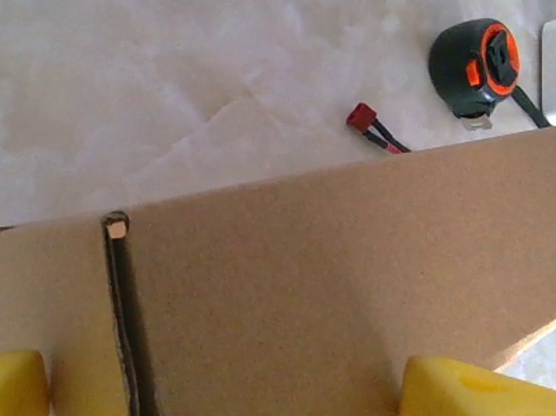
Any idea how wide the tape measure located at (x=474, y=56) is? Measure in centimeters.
5.7 centimeters
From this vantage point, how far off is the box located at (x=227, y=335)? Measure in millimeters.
77 millimeters
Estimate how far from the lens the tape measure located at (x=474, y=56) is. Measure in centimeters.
32.9 centimeters
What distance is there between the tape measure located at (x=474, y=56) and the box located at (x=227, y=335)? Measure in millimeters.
309 millimeters
